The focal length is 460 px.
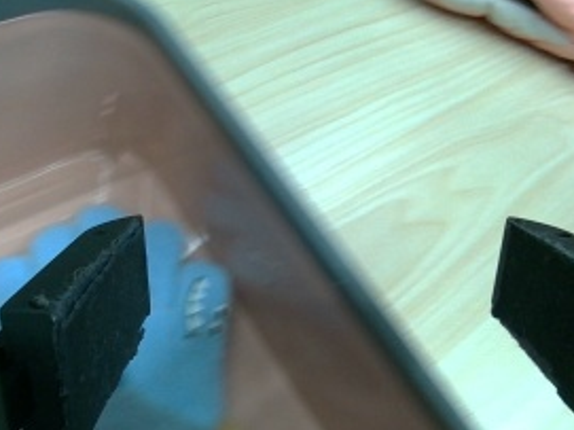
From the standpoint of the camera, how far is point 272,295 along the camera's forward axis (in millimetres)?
169

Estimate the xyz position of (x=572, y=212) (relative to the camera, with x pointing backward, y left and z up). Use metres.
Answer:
(-0.261, -0.162, 0.001)

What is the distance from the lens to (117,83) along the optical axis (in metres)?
0.180

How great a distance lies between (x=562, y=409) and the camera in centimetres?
20.8

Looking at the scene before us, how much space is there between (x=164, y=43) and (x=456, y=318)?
0.174m

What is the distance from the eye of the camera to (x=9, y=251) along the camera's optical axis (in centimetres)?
19.0

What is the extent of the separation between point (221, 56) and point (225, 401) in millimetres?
184

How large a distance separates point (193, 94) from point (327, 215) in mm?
100

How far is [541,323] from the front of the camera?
80 millimetres

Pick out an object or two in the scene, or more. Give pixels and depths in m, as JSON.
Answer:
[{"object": "blue glove", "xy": [183, 384], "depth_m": 0.178}]

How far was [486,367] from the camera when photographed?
21.0cm

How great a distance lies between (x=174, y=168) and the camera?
193 millimetres

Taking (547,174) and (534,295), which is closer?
(534,295)

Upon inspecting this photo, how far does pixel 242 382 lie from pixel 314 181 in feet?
0.341

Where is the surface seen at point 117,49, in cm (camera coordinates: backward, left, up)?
(-16.5, 6.2, 6.0)

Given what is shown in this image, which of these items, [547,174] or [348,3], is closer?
[547,174]

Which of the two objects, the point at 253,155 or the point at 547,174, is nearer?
the point at 253,155

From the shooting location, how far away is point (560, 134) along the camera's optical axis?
11.27 inches
